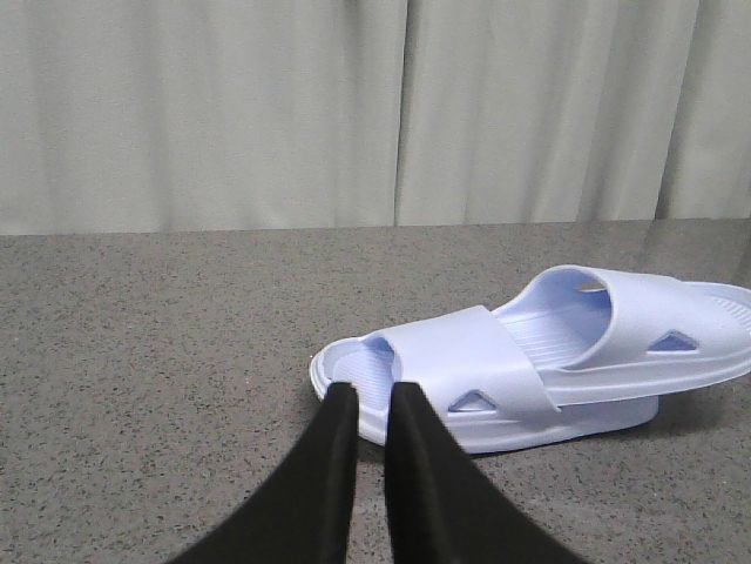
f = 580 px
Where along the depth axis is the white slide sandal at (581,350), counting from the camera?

37.8 cm

